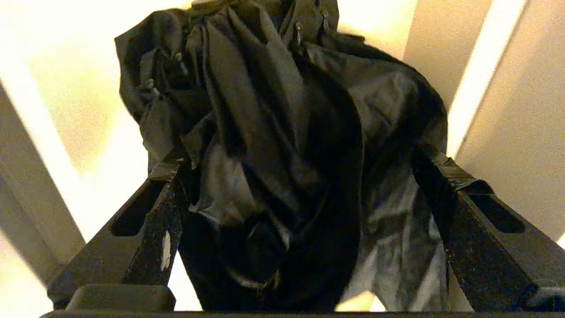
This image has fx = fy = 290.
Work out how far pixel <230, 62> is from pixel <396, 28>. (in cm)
12
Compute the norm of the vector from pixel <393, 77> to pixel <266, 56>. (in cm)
4
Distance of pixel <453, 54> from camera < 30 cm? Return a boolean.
True
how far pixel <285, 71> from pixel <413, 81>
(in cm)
4
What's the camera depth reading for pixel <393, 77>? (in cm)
9
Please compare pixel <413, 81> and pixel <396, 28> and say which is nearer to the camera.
pixel <413, 81>
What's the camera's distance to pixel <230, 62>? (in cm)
9
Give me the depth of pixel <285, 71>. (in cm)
8
